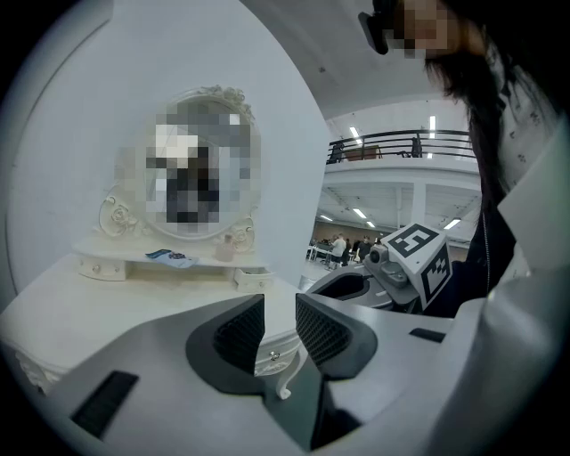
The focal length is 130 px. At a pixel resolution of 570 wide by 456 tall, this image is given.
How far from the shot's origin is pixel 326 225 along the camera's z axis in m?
5.714

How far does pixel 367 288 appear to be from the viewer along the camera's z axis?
0.144 meters

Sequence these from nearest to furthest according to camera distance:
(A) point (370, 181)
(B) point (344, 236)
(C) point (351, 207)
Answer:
(A) point (370, 181) < (C) point (351, 207) < (B) point (344, 236)

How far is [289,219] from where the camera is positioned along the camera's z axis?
87.1 centimetres

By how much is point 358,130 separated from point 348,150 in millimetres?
2290

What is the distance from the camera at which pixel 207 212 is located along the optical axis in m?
0.536

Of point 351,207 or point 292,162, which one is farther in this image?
point 351,207

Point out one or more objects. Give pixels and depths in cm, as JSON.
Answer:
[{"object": "pink bottle", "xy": [224, 248], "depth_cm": 50.5}, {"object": "blue packet", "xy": [169, 259], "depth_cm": 34.0}]

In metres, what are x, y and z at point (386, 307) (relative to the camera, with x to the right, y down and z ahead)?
(0.112, 0.087, 0.111)

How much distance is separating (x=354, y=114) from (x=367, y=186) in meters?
3.111

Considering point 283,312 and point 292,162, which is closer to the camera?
point 283,312

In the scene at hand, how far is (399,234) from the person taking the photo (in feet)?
0.504

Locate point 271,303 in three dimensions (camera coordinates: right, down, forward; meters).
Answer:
(-0.042, 0.273, 0.445)

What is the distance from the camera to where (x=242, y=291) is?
0.465m

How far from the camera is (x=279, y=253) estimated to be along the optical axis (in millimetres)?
856

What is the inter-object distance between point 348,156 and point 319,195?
2.841m

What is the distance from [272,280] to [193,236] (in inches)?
14.64

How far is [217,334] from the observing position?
0.064 m
